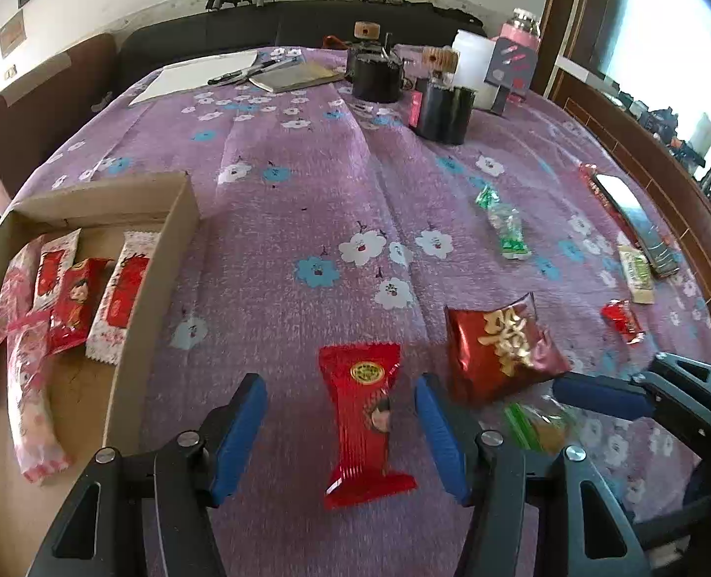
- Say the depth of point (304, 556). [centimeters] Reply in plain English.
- In camera coordinates, point (304, 556) has a depth of 8.4cm.
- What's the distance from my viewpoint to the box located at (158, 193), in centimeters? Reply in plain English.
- The box located at (158, 193) sits 14.9cm from the camera.
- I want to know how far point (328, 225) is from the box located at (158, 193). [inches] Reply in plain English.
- The real-world distance between point (328, 225) and the box located at (158, 193) is approximately 4.3in.
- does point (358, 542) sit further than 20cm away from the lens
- no
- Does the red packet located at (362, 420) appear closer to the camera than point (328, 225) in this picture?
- yes
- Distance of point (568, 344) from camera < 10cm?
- no
